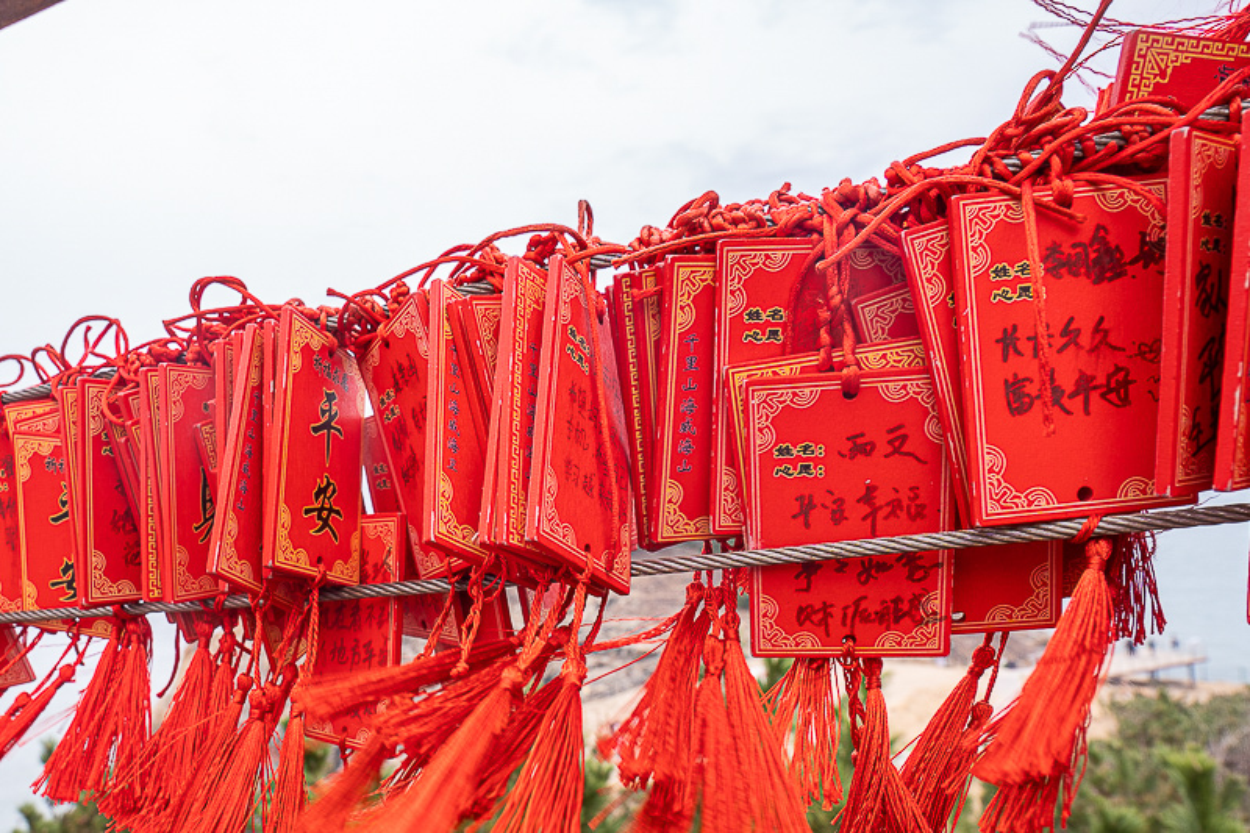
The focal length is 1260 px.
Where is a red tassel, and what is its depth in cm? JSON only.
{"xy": [1057, 688], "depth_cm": 40.8}
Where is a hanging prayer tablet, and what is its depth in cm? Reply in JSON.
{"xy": [1196, 307], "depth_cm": 40.3}
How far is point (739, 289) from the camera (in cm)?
49.1
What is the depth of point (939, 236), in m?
0.454
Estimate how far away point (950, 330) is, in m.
0.452
